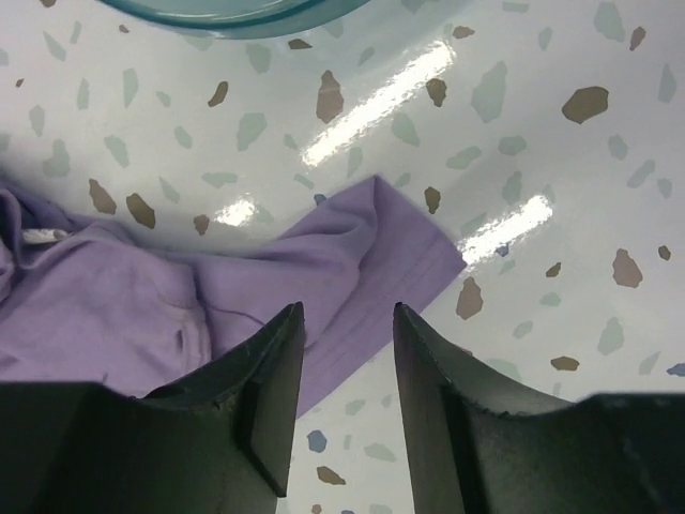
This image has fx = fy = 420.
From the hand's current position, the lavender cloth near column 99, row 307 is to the left.
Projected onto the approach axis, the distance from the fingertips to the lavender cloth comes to 4.6 centimetres.
